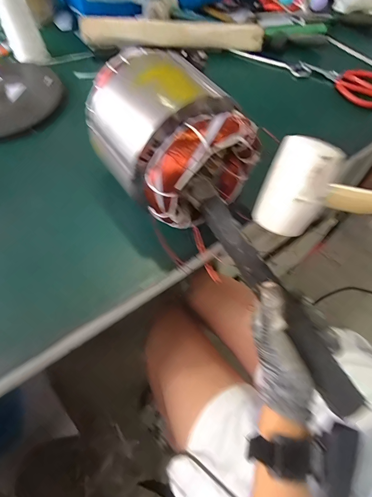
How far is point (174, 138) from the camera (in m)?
0.279
